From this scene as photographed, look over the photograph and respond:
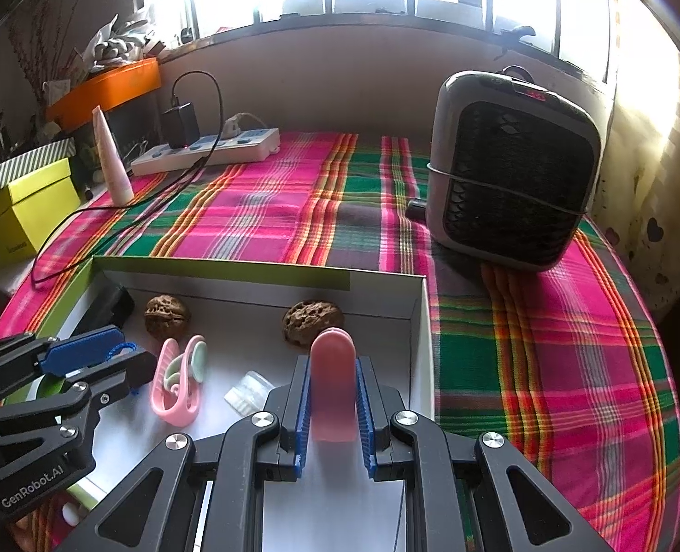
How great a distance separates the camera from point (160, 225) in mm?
243

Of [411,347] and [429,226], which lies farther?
[429,226]

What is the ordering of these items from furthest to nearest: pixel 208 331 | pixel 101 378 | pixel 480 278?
pixel 480 278 > pixel 208 331 > pixel 101 378

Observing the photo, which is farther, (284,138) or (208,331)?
(284,138)

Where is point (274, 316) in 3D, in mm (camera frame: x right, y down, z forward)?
(-38, 23, 161)

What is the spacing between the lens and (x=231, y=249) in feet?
0.685

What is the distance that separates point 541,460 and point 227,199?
0.323 metres

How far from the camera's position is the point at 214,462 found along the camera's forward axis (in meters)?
0.059

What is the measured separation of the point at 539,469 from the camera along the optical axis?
3.58 inches

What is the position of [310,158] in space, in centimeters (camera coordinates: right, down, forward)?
(-3.6, -14.9, 33.6)

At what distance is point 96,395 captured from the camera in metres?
0.079

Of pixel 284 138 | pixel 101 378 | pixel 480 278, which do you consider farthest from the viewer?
pixel 284 138

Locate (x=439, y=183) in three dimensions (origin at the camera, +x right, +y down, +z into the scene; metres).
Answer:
(0.065, -0.061, 0.172)

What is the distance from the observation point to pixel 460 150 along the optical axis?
0.484ft

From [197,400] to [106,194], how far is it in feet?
1.451

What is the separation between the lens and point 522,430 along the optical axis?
10.8cm

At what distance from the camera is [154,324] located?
136 millimetres

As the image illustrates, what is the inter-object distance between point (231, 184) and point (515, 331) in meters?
0.304

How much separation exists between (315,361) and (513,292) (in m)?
0.152

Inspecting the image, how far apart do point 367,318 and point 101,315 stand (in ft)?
0.560

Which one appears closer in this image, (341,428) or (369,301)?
(341,428)

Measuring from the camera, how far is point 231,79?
420mm

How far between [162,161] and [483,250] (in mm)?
438
